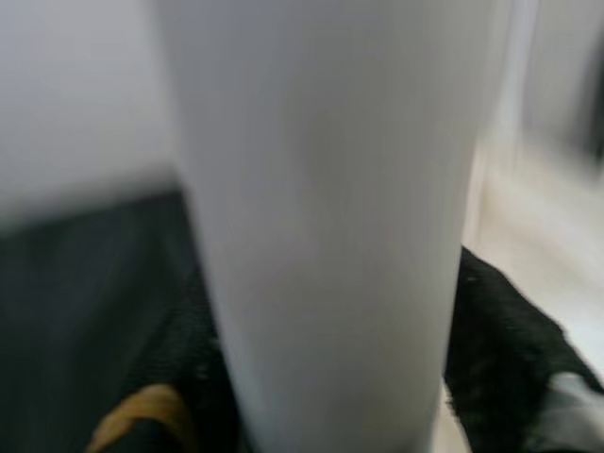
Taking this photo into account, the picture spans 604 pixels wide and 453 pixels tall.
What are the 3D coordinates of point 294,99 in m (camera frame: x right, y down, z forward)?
(-0.001, -0.016, 0.050)

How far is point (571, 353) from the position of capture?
5.7cm

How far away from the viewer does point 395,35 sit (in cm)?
4.8

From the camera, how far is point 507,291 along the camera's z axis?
0.066m

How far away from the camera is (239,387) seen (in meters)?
0.061

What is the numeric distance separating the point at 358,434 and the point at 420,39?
5.8 centimetres

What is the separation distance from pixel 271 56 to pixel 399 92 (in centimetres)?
1.8

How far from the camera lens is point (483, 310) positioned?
0.064 m

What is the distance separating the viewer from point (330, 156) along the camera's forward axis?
2.06 inches

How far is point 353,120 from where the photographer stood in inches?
1.99

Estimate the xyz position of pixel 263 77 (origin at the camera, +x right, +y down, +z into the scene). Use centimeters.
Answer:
(-0.5, -1.9, 5.0)

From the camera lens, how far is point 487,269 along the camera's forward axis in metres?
0.071

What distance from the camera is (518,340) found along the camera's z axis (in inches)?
2.34

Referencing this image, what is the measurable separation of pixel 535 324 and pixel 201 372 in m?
0.053

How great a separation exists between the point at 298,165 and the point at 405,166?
1.6 centimetres

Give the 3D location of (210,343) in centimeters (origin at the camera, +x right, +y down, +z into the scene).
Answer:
(-1.4, 1.9, 5.9)

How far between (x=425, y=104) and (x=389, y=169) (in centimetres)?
1.0

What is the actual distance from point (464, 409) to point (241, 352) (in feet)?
0.134
